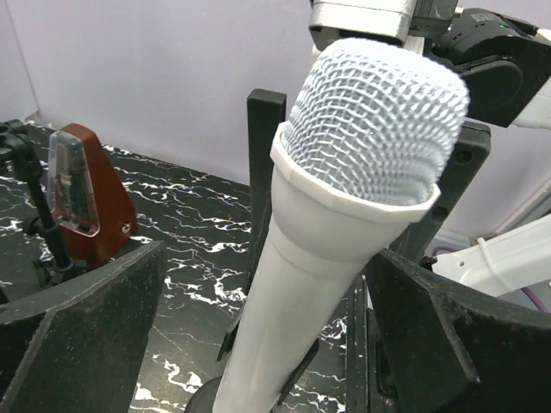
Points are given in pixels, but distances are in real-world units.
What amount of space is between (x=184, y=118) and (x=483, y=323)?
0.66 meters

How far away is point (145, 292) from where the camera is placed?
0.411 ft

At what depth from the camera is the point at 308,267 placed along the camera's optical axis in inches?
4.13

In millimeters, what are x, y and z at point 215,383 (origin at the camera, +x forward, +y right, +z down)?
(419, -67, 218)

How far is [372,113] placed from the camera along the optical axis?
78 millimetres

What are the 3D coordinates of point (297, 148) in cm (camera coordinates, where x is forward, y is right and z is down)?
(8.9, 0.7, -1.6)

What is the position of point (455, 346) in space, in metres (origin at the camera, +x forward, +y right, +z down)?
(0.079, 0.044, 0.032)

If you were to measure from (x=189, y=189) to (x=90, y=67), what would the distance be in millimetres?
296

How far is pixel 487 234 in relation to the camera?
73.3cm

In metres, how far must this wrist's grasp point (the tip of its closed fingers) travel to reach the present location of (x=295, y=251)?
0.05

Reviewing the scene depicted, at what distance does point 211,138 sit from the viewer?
0.68m

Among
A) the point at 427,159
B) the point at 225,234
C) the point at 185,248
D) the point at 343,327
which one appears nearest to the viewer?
the point at 427,159

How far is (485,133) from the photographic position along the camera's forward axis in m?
0.17

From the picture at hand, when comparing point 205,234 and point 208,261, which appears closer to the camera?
point 208,261

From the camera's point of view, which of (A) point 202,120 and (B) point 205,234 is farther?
(A) point 202,120

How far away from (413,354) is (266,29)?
0.55 meters

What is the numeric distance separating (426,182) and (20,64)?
2.681ft

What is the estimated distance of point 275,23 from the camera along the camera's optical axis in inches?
20.68

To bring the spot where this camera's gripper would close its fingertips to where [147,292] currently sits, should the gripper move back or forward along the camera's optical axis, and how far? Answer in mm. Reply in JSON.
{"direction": "back", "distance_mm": 22}

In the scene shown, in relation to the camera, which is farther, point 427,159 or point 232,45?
point 232,45

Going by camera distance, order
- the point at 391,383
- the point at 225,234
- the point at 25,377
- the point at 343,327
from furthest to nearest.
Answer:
the point at 225,234, the point at 343,327, the point at 391,383, the point at 25,377

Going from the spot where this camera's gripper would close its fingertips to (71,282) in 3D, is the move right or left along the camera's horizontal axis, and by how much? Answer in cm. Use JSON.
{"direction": "left", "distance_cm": 5.5}

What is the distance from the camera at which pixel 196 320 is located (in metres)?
0.48

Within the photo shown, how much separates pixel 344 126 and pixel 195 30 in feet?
1.85

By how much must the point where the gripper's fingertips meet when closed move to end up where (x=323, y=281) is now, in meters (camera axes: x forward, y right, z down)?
(-0.040, 0.019, 0.005)

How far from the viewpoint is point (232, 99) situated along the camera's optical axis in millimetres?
618
